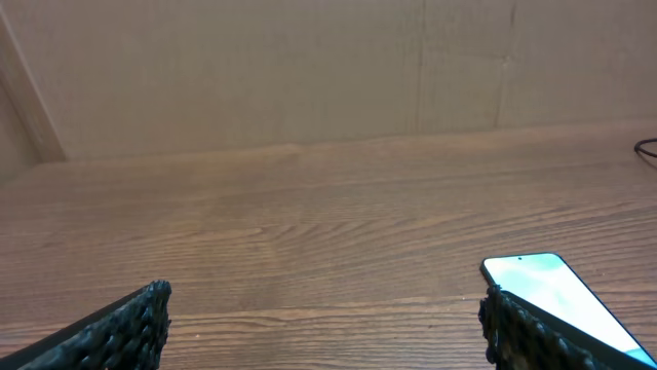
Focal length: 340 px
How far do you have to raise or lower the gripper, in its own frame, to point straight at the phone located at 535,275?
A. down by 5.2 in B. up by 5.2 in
A
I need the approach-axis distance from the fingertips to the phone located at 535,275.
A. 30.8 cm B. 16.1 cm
B
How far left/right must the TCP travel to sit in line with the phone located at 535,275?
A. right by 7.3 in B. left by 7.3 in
A
